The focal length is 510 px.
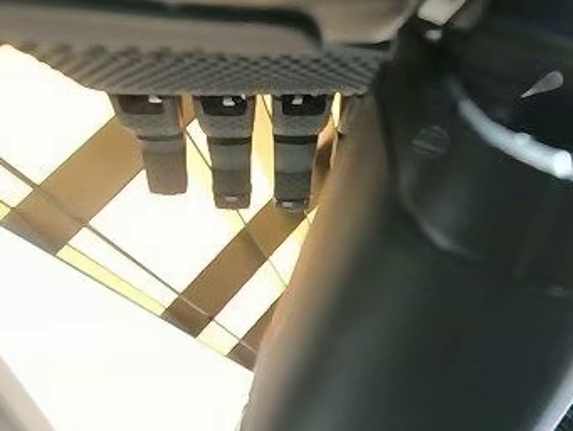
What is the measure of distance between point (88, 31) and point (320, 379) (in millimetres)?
48

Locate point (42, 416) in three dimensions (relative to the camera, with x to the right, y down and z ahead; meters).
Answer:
(-0.160, 0.132, 0.334)

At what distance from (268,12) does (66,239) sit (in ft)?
2.977

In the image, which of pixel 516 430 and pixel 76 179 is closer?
pixel 516 430

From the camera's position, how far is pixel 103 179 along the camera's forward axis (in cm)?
88.3

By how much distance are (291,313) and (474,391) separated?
24mm

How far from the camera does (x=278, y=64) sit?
0.069m

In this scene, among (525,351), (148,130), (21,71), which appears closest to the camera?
(525,351)

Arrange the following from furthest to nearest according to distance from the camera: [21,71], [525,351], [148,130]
[21,71] > [148,130] > [525,351]

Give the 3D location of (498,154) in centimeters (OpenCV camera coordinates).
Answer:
(2.0, -0.6, 4.9)

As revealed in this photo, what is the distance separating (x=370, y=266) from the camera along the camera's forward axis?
5.6 cm

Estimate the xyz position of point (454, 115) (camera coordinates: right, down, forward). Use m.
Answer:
(0.017, -0.010, 0.051)

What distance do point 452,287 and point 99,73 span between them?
0.056 m

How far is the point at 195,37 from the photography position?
6.1 centimetres

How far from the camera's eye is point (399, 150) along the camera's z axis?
5.4 cm

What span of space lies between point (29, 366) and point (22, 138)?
448 millimetres

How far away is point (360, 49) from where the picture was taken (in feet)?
0.207

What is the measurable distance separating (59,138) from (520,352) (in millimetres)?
822

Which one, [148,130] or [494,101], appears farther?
[148,130]

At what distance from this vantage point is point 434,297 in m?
0.053

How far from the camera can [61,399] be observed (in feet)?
1.235

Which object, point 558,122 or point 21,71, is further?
point 21,71

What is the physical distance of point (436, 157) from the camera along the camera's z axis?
5.1 cm
